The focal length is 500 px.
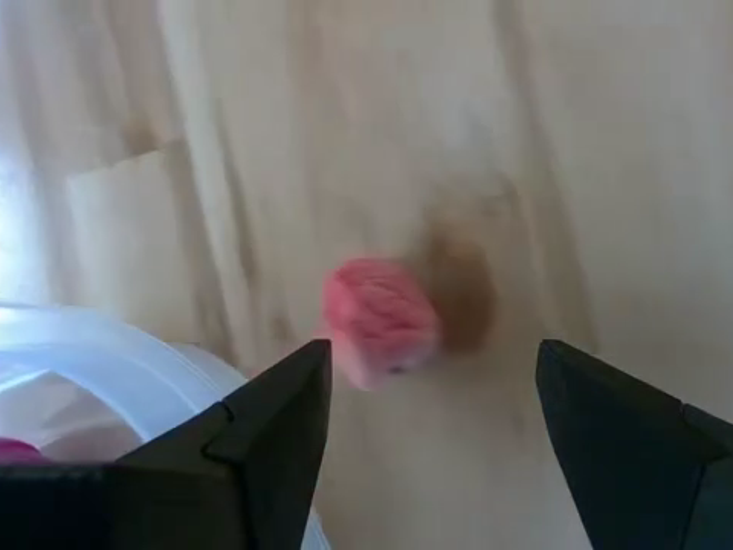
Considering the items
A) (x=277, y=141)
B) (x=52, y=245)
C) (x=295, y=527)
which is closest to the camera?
(x=295, y=527)

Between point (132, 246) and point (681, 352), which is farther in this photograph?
point (132, 246)

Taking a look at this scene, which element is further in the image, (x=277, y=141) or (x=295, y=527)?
(x=277, y=141)

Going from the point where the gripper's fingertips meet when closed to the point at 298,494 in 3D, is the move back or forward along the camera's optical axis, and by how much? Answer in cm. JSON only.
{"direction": "back", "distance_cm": 2.6}

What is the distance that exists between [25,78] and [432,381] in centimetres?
15.1

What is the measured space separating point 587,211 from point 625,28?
0.043m

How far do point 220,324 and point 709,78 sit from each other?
0.138 metres

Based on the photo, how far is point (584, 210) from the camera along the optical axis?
116 mm

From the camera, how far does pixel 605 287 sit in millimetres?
115

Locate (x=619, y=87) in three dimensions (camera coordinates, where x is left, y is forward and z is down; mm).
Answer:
(-60, 112, -44)

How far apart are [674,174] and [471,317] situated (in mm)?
58

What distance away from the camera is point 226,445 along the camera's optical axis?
6.3 cm

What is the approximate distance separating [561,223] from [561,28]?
0.047 meters

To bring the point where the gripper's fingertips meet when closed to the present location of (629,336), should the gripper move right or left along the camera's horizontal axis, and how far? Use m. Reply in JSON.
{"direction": "right", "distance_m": 0.046}

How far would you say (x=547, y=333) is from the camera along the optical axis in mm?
120

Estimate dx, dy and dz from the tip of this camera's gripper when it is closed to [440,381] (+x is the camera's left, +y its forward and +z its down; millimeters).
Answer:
(-2, 19, 7)

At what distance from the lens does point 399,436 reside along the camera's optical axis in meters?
0.131

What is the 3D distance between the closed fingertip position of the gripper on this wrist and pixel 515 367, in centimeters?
2.4

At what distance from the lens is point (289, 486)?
0.254 ft

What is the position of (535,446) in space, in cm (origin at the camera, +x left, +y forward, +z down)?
(-4.3, 12.2, 4.3)

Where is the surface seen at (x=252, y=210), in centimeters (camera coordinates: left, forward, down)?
(3.1, 13.8, -1.8)

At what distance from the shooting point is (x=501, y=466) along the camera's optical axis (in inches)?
4.89

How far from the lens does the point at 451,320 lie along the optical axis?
0.126 meters

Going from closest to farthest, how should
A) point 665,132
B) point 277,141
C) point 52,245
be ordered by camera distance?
point 665,132 < point 277,141 < point 52,245

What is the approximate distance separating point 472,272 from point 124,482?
98 millimetres

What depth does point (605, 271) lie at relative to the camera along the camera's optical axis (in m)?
0.115

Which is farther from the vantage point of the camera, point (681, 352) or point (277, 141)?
point (277, 141)
